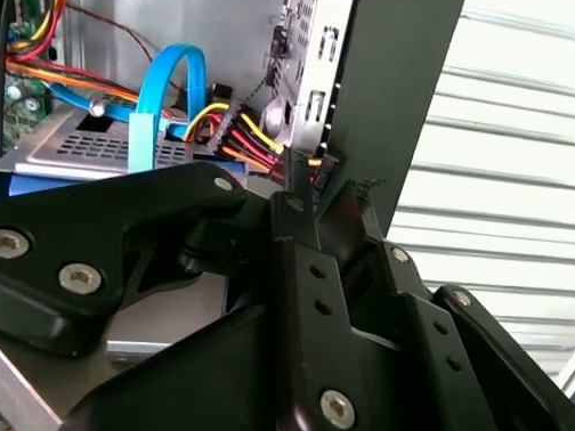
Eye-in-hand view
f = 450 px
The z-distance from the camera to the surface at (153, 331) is 233 mm.
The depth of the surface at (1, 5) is 214 mm.
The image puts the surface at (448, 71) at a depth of 336 mm.
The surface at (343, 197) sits 148 mm from the camera.
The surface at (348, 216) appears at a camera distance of 140 mm.
